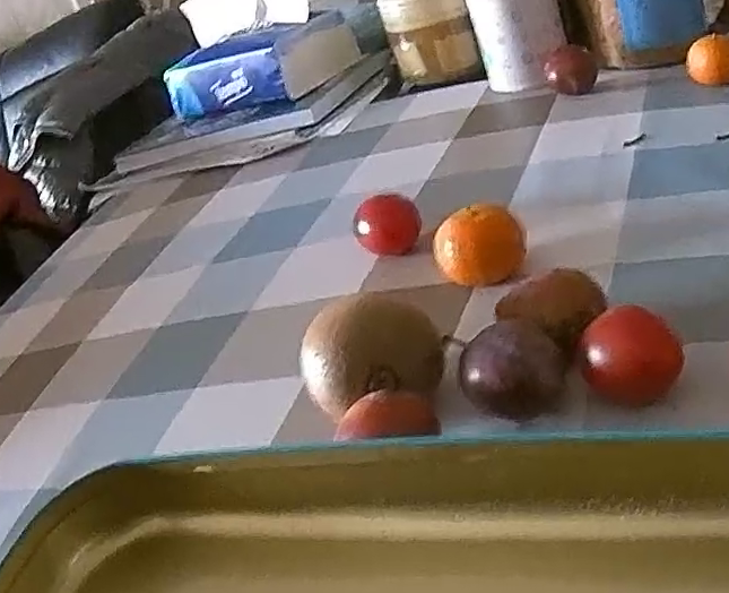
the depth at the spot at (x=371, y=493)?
In this image, the depth of the spot at (x=371, y=493) is roughly 273 millimetres.
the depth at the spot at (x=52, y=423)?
In this image, the depth of the spot at (x=52, y=423) is roughly 440 millimetres.
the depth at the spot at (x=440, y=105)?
In this image, the depth of the spot at (x=440, y=105) is roughly 659 millimetres.
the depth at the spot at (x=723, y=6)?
In this image, the depth of the spot at (x=723, y=6) is roughly 679 millimetres.
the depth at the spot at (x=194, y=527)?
In this image, the depth of the spot at (x=194, y=527) is roughly 308 millimetres.
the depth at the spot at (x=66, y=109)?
In this image, the depth of the spot at (x=66, y=109) is roughly 972 millimetres.
